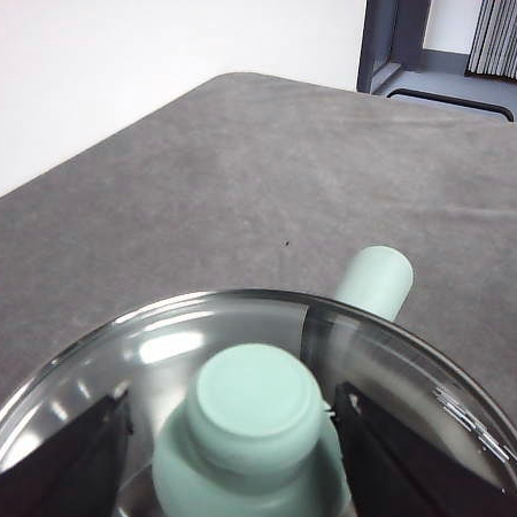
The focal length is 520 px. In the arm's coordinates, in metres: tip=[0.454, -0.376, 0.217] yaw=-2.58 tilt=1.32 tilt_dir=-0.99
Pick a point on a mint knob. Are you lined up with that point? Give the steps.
Mint knob: pixel (253, 408)
Spot straight below the gripper: (237, 401)
Error right in the picture: about 0.005 m
Error up in the picture: about -0.009 m
Picture right, in the arm's axes = (cos(yaw), sin(yaw)) = (cos(-2.58), sin(-2.58)) = (-0.846, -0.533)
Picture up, in the arm's axes = (-sin(yaw), cos(yaw)) = (0.533, -0.846)
Move = error right * picture right + error up * picture up = 0.005 * (-0.846, -0.533) + (-0.009) * (0.533, -0.846) = (-0.009, 0.005) m
New position = tip + move = (0.454, -0.376) + (-0.009, 0.005) = (0.445, -0.371) m
Distance to move = sqrt((-0.009)^2 + 0.005^2) = 0.010 m
Lined up (within 0.02 m)? 0.010 < 0.02, so yes
